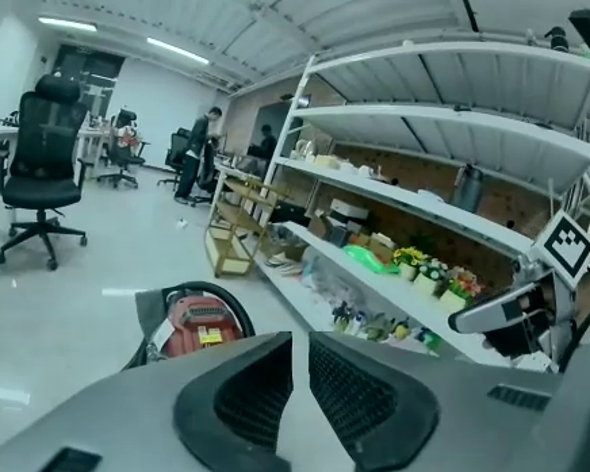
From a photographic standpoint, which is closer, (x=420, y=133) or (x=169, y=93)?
(x=420, y=133)

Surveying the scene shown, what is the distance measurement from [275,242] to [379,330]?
101.6cm

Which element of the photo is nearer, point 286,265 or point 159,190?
point 286,265

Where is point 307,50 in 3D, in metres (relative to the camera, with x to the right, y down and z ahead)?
(0.171, -2.586, 2.279)

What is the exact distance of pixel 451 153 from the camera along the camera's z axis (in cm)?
110.6

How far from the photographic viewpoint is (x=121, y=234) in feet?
4.954

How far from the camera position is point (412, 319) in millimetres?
1217

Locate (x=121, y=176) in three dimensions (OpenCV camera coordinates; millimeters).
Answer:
(-2770, -940, 2647)

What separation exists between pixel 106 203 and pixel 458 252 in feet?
11.252

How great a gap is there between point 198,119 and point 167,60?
2741mm

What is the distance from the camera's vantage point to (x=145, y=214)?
2087mm

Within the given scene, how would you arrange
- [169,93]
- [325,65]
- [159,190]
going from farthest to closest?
[169,93], [159,190], [325,65]

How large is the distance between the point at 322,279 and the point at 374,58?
5.392 ft

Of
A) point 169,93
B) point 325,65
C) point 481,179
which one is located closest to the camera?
point 481,179

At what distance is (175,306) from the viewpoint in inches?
22.69

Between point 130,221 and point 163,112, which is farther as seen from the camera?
point 163,112

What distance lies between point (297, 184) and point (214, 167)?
1.406m

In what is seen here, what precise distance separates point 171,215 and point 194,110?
3.617 meters

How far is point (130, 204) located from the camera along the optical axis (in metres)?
2.156

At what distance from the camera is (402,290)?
0.908 metres

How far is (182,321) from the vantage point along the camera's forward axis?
519mm

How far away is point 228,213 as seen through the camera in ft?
5.566

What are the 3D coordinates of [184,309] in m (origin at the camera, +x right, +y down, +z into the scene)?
(-0.334, 0.222, 0.565)
